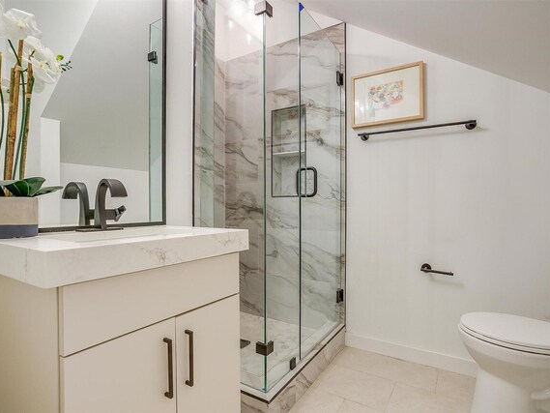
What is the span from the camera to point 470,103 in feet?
6.18

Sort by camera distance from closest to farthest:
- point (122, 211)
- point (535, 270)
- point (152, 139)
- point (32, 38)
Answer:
point (32, 38), point (122, 211), point (152, 139), point (535, 270)

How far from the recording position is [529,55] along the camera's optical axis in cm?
125

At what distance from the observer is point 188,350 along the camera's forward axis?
94 cm

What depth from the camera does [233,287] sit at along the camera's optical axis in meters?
1.12

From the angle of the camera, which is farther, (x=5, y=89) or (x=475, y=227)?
(x=475, y=227)

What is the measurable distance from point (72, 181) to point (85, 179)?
49 millimetres

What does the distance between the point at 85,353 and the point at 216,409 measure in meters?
0.55

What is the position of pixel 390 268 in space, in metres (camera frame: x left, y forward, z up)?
(-0.81, 2.14, -0.43)

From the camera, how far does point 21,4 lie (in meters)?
1.01

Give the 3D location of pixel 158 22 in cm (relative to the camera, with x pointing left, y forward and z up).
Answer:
(57, 150, 90)

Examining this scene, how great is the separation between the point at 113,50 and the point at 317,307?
1.87 meters

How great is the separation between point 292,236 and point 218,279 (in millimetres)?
940

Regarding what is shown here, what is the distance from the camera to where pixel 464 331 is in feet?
4.75

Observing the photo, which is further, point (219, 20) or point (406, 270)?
point (406, 270)

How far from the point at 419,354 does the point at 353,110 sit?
173 cm

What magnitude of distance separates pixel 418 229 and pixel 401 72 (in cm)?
106

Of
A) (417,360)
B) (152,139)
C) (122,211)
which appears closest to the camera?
(122,211)

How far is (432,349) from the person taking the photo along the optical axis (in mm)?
2008

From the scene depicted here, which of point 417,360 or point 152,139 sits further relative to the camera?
point 417,360

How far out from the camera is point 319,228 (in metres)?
2.14

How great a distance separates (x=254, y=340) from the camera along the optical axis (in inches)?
68.3

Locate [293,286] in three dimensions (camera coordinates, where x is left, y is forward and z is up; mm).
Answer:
(-116, 1964, -512)
